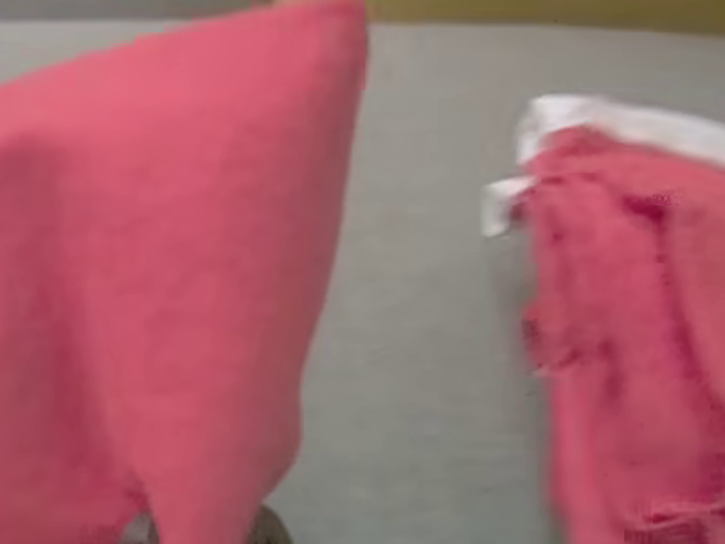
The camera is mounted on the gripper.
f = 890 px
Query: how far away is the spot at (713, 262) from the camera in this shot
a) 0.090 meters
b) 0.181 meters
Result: b) 0.181 meters
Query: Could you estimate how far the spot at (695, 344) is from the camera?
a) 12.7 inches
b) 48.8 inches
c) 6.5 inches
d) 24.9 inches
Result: c) 6.5 inches
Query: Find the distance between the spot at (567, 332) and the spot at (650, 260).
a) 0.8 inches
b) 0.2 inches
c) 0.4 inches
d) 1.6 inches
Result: a) 0.8 inches
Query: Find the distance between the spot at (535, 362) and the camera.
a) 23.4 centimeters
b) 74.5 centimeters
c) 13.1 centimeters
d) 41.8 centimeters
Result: a) 23.4 centimeters
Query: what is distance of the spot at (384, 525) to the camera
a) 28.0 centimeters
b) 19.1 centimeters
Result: b) 19.1 centimeters
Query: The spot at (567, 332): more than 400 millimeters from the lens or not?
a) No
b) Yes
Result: a) No
